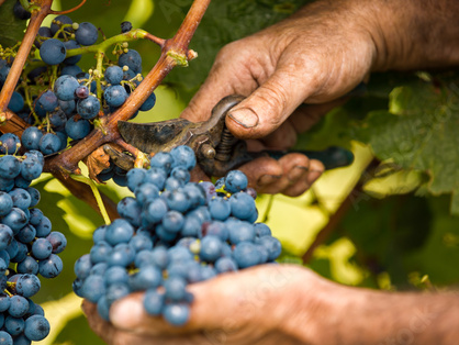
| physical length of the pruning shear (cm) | 18 |
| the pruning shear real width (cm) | 6 |
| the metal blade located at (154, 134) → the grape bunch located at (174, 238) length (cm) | 13 |
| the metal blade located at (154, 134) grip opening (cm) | 2 |
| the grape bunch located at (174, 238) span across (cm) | 12 |
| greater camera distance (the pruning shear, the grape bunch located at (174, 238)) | pruning shear |
